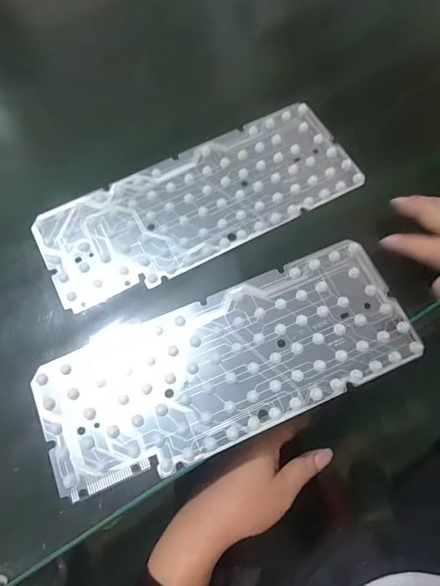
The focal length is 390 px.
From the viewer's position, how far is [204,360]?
305 mm

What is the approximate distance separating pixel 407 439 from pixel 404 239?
0.875 m

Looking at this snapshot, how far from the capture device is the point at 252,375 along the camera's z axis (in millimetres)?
302

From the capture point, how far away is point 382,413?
102.0cm

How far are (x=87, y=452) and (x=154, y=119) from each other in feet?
4.242

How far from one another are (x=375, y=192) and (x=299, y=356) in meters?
0.363

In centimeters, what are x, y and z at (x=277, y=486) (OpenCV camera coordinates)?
(4.7, 15.8, 32.1)

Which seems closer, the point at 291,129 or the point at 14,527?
the point at 14,527

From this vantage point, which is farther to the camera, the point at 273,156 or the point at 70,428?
the point at 273,156

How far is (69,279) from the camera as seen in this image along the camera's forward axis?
1.085ft

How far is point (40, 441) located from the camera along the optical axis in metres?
0.285

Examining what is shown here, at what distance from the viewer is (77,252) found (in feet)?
1.115

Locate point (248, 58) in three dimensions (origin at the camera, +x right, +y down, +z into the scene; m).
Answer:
(0.140, -1.175, 1.979)

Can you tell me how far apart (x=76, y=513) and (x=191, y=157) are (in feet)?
0.999

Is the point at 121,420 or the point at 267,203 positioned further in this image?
the point at 267,203

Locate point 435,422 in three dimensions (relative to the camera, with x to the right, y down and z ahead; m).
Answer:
(0.556, 0.335, 1.020)

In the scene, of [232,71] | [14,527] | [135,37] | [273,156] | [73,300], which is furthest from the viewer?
[232,71]

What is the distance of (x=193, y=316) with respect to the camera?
31.8 cm

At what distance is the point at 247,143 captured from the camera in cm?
37.9

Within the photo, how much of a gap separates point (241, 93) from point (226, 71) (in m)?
0.150

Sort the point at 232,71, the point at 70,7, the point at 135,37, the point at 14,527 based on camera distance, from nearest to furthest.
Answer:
the point at 14,527
the point at 70,7
the point at 135,37
the point at 232,71

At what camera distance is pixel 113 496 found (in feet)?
0.903

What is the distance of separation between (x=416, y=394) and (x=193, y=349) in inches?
36.89
